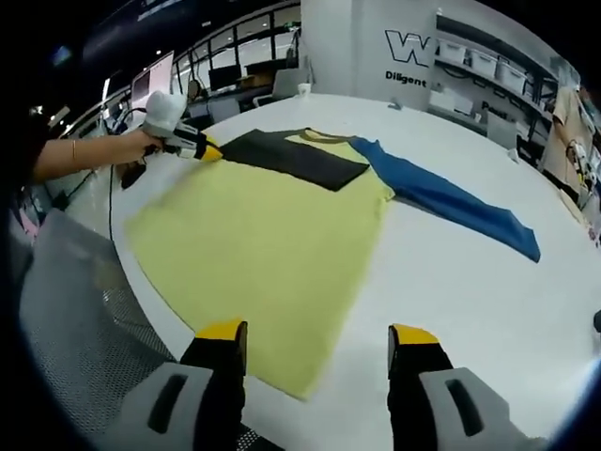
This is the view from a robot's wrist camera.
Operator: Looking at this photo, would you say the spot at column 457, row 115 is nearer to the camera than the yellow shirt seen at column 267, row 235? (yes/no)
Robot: no
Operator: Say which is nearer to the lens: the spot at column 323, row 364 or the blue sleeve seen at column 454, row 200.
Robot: spot at column 323, row 364
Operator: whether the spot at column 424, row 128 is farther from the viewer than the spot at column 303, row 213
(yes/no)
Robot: yes
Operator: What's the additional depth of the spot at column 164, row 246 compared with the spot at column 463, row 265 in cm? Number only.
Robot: 3.5
